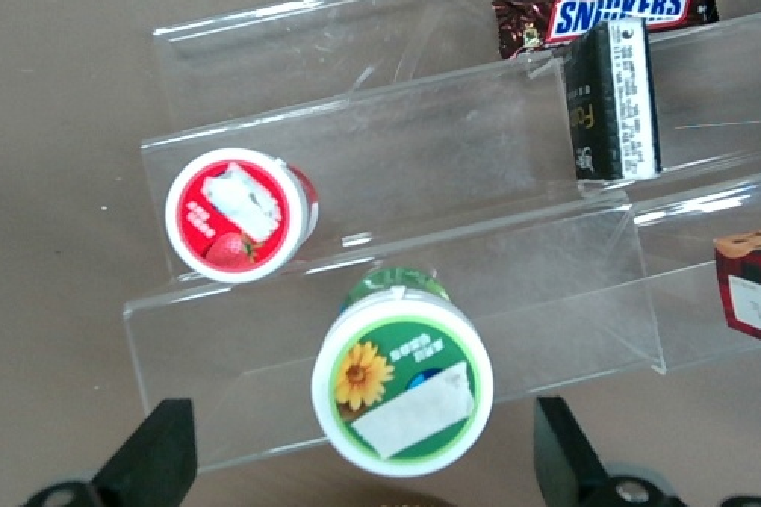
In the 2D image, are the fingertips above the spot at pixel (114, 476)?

yes

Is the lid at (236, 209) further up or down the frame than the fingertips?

up

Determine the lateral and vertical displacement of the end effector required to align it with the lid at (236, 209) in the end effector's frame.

2.2 inches to the left / 1.6 inches up

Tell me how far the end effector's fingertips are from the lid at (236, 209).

about 4.3 inches

